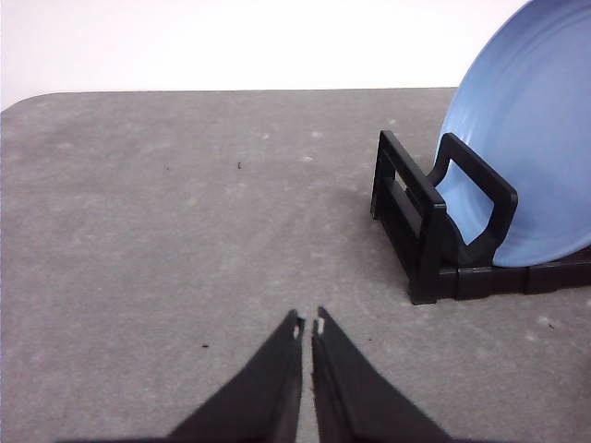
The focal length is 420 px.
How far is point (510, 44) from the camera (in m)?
0.340
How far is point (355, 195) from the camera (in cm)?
41.1
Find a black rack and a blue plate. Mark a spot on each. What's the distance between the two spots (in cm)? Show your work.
Black rack: pixel (446, 268), depth ≈ 28.5 cm
Blue plate: pixel (520, 110), depth ≈ 33.3 cm
Difference in the image plane ≈ 14.0 cm
Depth difference = 33.3 - 28.5 = 4.8 cm
Straight-line distance = √(difference in the image plane² + depth difference²) = √(14.0² + 4.8²) = 14.8 cm
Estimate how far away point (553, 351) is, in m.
0.254
